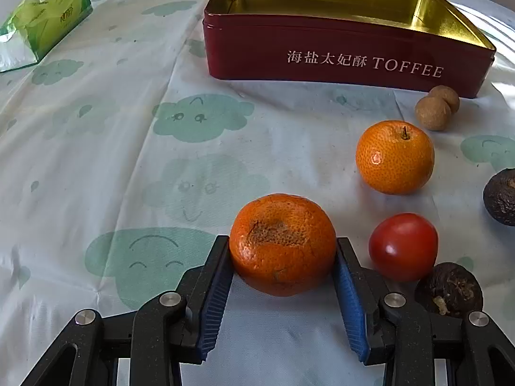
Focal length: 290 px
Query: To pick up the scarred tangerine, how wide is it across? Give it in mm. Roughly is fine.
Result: 39
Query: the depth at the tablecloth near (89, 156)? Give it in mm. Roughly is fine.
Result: 157
